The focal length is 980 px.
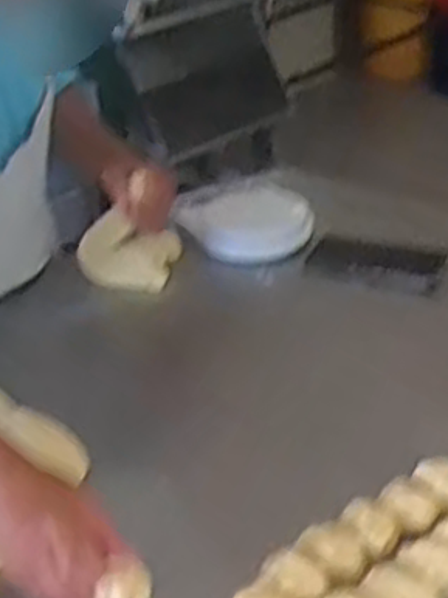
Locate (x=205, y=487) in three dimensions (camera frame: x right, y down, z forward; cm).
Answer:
(-1.6, 15.8, 81.3)

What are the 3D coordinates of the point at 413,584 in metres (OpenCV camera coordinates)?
(0.145, 0.220, 0.745)

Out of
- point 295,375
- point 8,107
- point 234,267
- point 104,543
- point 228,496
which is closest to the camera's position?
point 104,543

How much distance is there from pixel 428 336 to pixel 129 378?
384mm

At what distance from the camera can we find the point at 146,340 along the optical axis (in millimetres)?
1229

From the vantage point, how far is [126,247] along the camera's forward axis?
1.217 meters

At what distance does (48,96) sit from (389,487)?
596 millimetres

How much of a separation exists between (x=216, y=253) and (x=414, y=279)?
0.816 ft

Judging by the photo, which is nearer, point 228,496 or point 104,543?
point 104,543

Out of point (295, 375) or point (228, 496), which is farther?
point (295, 375)

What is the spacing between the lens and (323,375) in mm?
960

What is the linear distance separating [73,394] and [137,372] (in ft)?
0.275

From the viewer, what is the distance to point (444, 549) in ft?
2.518

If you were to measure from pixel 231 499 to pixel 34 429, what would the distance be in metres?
0.231

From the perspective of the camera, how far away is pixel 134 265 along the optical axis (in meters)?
1.221

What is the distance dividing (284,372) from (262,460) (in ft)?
0.422

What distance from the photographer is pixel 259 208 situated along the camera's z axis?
1.284m

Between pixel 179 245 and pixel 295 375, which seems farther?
pixel 179 245

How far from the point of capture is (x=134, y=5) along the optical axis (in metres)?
2.839

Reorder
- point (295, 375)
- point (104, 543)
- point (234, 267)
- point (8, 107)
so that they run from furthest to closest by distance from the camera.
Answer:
point (234, 267) > point (8, 107) > point (295, 375) > point (104, 543)

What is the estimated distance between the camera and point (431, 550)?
77.0 cm

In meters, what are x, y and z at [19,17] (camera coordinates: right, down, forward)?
(-0.214, -0.293, 1.029)

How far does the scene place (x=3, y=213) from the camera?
3.661ft
